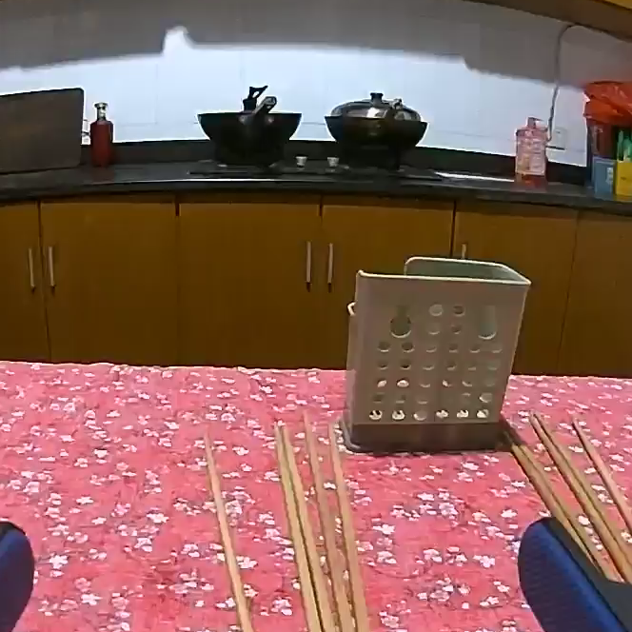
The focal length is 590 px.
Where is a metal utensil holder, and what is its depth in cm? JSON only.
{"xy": [437, 330], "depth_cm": 42.1}
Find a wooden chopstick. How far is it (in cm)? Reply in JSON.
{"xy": [236, 587], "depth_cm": 30.0}
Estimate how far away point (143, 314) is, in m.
1.57
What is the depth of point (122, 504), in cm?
37.5
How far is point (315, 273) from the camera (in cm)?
156.7
